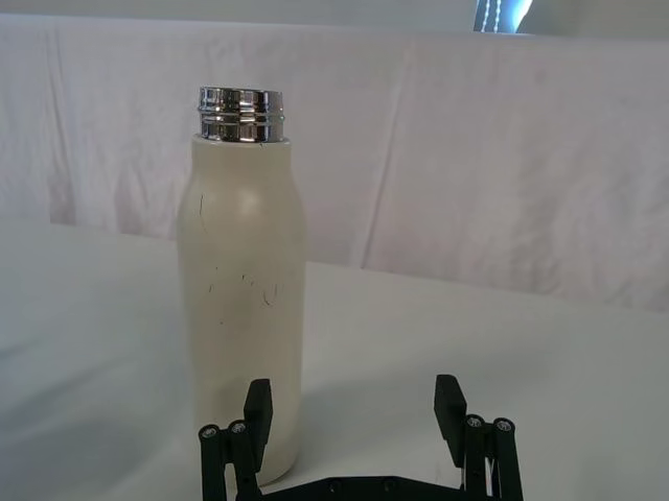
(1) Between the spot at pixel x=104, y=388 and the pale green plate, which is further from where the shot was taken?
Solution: no pale green plate in view
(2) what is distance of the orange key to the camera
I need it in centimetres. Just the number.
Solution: not in the image
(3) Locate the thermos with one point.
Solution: x=241, y=283
